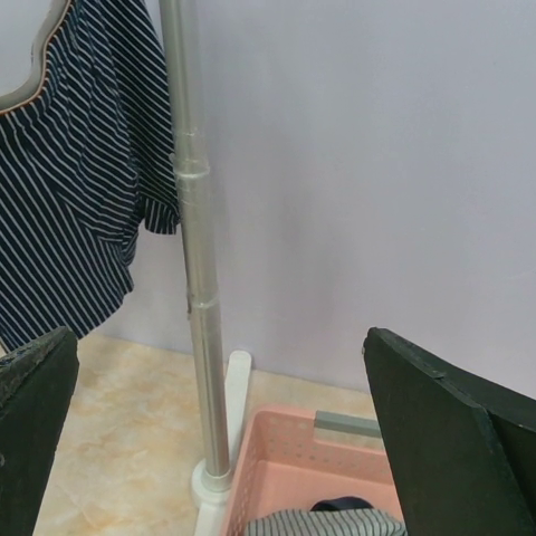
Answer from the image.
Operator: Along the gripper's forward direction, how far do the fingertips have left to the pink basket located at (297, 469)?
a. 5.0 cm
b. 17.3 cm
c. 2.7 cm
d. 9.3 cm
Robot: d
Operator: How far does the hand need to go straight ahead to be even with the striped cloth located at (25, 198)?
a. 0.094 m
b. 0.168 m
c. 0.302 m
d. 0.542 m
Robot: b
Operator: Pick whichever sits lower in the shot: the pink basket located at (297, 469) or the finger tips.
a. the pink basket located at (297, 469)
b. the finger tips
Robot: a
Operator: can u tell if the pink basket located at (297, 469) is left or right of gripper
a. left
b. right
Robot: b
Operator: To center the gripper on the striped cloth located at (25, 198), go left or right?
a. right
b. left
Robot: b
